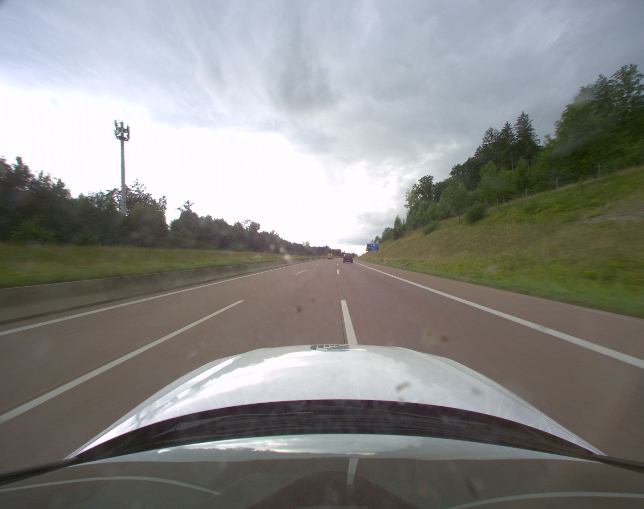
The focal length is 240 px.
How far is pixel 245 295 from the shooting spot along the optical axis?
9.47 m

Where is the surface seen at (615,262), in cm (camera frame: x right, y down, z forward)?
(1246, 40, 1040)

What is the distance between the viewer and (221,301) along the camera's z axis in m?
8.18

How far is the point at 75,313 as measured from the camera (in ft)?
21.9

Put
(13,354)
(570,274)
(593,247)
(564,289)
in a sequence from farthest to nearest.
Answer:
(593,247)
(570,274)
(564,289)
(13,354)

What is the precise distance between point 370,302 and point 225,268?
43.9 feet

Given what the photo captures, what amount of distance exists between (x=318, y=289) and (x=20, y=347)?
8240 mm

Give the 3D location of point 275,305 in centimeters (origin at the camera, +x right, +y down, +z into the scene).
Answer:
(-156, 158, 740)

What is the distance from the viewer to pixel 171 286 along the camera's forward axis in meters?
11.6

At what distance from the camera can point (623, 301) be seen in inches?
258

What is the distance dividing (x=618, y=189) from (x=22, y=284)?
32016 millimetres

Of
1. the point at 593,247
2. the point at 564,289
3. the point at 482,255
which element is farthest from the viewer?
the point at 482,255

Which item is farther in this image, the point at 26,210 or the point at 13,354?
the point at 26,210

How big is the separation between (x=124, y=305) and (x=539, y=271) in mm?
18757

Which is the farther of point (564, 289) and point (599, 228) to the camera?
point (599, 228)

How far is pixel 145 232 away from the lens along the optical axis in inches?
2274

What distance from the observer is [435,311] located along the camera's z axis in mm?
6358

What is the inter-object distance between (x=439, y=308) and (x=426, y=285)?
533 cm

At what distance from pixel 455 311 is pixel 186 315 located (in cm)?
706

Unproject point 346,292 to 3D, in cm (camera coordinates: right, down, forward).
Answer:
(82, 158, 986)

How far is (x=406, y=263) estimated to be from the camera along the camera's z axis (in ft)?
106

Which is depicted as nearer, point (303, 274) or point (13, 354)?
point (13, 354)

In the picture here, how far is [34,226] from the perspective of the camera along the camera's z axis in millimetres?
32928
